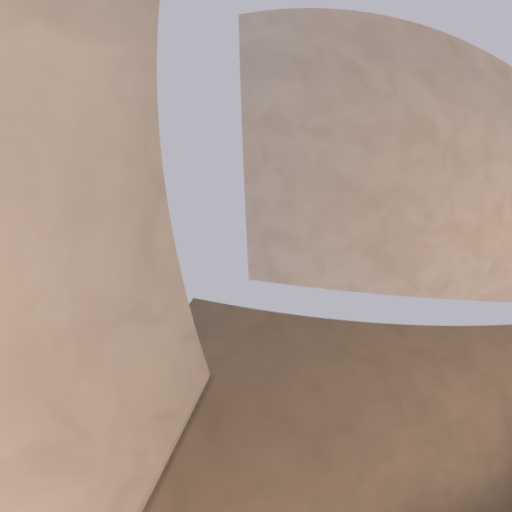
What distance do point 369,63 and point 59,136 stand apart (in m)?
2.238

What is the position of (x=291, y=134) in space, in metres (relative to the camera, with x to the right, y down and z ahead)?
(0.321, -1.098, 1.820)

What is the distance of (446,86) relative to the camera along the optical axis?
3.656 feet

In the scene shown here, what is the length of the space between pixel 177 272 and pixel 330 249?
1.667 metres

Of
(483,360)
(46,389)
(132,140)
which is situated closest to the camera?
(46,389)

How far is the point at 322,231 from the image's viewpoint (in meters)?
2.189

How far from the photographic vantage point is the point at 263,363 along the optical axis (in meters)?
1.664

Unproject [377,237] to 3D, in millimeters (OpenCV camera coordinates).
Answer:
(1228, -187, 2050)

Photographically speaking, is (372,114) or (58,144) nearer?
(58,144)

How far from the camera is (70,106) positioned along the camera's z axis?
0.371 meters

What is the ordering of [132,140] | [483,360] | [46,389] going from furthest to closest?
[483,360], [132,140], [46,389]

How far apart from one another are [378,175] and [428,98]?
3.168 feet

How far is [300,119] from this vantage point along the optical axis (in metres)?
1.731

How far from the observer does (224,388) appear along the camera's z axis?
1460 millimetres

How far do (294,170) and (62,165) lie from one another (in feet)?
6.159

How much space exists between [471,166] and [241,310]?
111.73 inches

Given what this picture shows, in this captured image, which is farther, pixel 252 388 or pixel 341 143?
pixel 341 143

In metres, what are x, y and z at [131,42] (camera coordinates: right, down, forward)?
(-0.451, -0.773, 0.460)

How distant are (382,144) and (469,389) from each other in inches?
91.30

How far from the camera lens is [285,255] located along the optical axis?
242.9 centimetres

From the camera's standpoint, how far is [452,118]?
4.100 feet

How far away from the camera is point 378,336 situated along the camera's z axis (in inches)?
70.84

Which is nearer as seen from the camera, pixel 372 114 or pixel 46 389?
pixel 46 389
